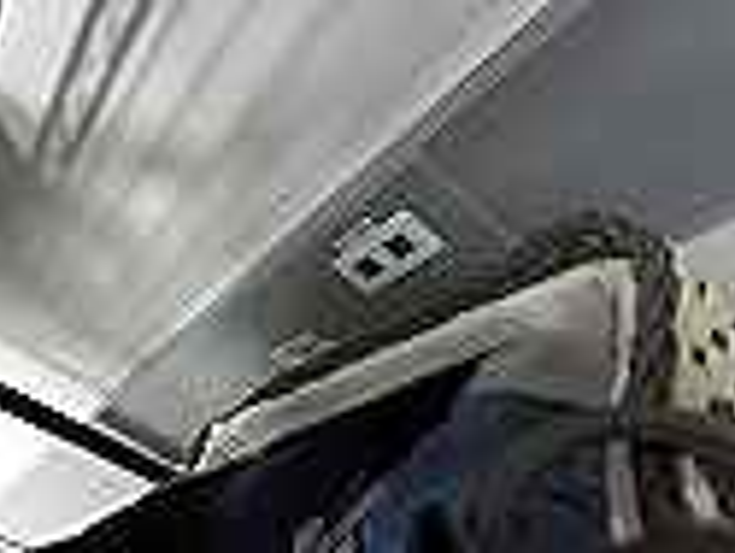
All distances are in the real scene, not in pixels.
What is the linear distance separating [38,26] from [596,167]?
319 millimetres

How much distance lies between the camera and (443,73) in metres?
0.253

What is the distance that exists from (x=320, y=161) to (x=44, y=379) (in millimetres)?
533

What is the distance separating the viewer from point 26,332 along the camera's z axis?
1.861 ft

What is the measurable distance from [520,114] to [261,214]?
0.204 meters

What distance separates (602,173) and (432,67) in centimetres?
9.7

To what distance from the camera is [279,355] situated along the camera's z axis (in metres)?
0.402

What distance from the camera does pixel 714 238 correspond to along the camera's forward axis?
29.5 cm

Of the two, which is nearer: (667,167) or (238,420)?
(667,167)

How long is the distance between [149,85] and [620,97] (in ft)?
0.845

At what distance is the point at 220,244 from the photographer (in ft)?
1.287

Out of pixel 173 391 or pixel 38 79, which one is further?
pixel 173 391

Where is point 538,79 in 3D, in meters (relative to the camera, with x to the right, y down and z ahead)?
(0.066, -0.076, 0.197)

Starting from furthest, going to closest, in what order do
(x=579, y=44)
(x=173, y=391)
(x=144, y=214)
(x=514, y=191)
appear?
(x=173, y=391) → (x=144, y=214) → (x=514, y=191) → (x=579, y=44)

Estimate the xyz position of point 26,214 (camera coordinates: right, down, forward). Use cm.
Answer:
(-28.2, -5.1, 42.7)

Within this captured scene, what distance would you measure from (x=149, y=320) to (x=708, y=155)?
45.8 cm

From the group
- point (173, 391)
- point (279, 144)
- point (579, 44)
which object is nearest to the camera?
point (579, 44)

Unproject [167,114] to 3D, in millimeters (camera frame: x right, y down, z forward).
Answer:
(-124, -100, 320)

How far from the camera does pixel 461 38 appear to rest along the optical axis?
24.0 cm

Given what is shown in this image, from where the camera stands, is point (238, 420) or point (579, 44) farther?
point (238, 420)

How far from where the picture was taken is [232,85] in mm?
292

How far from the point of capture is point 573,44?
0.609 feet

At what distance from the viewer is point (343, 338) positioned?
0.363 meters
